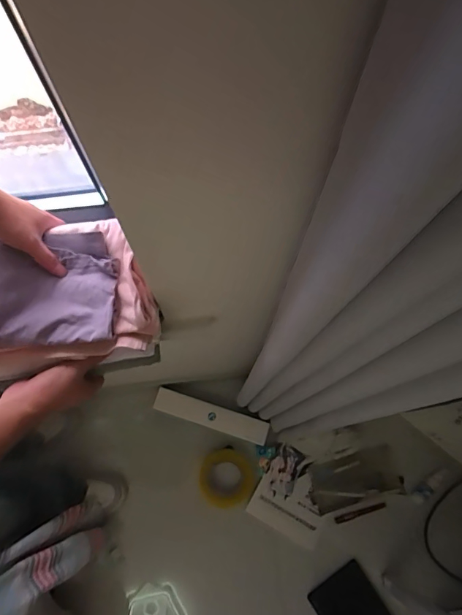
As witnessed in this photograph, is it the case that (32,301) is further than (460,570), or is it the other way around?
(460,570)

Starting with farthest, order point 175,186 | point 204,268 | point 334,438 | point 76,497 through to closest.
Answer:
point 334,438, point 76,497, point 204,268, point 175,186

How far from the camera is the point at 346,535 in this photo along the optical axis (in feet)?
3.58

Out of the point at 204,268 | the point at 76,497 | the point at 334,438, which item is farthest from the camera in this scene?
the point at 334,438

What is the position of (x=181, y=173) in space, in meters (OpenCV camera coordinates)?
(-0.059, -0.161, 0.512)

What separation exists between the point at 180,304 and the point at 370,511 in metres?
0.85

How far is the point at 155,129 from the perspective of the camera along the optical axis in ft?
1.54

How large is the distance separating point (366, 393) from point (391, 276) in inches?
11.45

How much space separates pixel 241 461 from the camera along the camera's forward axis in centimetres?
111.8

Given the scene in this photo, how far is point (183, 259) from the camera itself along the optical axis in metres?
0.59

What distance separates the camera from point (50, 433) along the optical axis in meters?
1.08

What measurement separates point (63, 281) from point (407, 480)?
101.0 cm

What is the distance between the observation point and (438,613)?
0.80 m

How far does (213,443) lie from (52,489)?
406 mm

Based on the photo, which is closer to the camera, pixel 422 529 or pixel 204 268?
pixel 204 268

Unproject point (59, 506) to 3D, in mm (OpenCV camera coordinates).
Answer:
(-385, 447, 956)

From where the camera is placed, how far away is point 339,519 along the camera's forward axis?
110.6 cm

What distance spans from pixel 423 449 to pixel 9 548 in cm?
98.1

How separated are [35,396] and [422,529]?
40.55 inches

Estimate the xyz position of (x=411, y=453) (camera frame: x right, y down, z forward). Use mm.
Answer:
(477, 386, 1126)

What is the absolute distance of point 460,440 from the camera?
1.10 metres

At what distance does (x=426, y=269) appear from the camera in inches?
8.23

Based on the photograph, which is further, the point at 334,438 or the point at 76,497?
the point at 334,438
